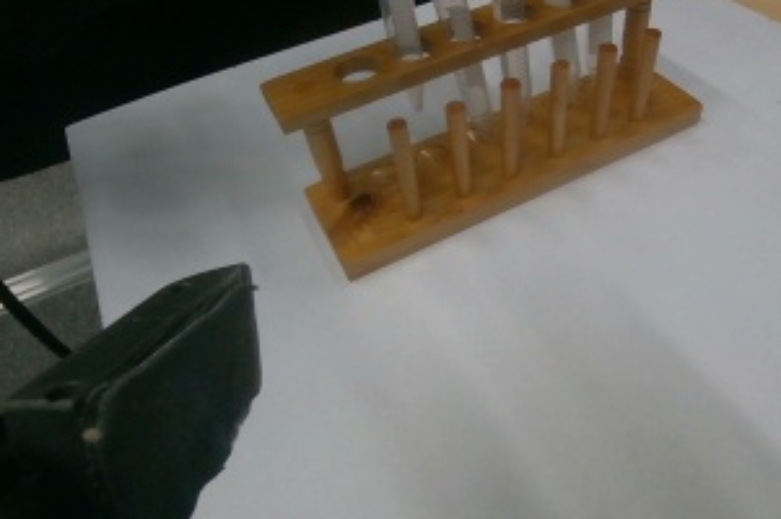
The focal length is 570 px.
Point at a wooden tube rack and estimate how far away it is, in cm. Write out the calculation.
Pixel: (450, 180)
Edge pixels: (323, 174), (657, 31)
Size in the image = √((657 - 323)² + (174 - 31)²) = 363 px
Physical size ≈ 19.4 cm
Depth = focal length · physical size / size in the image = 570 · 19.4 / 363 = 30.5 cm
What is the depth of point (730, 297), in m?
0.271
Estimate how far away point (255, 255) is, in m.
0.311
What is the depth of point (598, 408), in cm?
24.0
